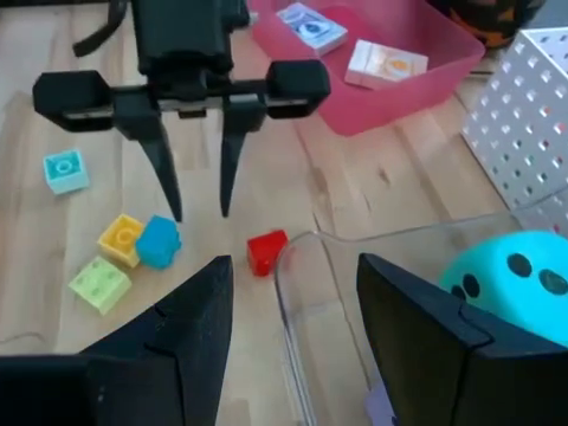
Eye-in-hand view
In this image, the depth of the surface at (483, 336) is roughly 63 mm.
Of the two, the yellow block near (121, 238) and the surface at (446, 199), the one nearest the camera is the yellow block near (121, 238).
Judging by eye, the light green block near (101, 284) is 286 mm from the camera.
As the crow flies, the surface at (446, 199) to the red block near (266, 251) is 198 mm.
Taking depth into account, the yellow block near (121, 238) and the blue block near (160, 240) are 37 mm apart.
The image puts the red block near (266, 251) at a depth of 304 mm.
